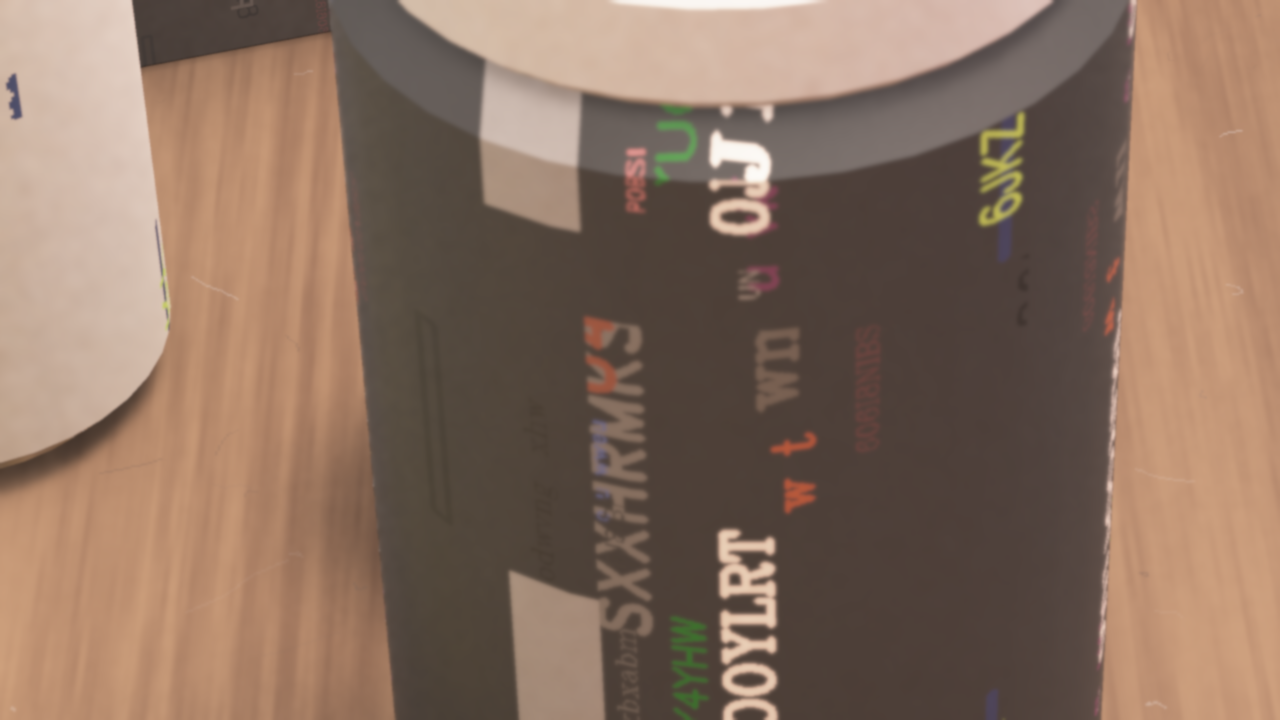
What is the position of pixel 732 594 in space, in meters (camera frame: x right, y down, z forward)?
(0.010, 0.025, 0.449)

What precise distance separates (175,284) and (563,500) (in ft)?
0.62

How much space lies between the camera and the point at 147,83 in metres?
0.67

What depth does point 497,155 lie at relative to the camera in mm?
423

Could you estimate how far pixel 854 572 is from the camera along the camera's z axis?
0.45m

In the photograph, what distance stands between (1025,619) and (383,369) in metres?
0.08

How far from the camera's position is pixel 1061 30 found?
1.408 ft

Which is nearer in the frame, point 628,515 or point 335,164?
point 628,515

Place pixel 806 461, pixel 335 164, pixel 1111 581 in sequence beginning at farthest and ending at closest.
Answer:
1. pixel 335 164
2. pixel 1111 581
3. pixel 806 461

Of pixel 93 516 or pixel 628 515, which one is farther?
pixel 93 516

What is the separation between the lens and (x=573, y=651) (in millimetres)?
460

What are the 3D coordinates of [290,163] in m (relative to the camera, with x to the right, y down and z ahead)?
(-0.053, -0.030, 0.647)

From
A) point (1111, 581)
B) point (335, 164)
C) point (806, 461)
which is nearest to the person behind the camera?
point (806, 461)

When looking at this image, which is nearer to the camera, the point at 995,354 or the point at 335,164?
the point at 995,354

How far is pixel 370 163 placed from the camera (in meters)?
0.44

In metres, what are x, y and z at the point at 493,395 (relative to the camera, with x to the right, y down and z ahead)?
(-0.015, 0.004, 0.444)

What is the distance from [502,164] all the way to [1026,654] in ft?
0.30

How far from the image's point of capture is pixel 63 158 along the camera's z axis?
1.846ft

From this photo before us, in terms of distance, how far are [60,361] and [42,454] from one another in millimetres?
20

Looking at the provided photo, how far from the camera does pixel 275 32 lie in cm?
67.1

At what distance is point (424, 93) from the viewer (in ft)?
1.40

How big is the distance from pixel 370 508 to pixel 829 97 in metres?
0.18

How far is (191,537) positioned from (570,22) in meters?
0.18
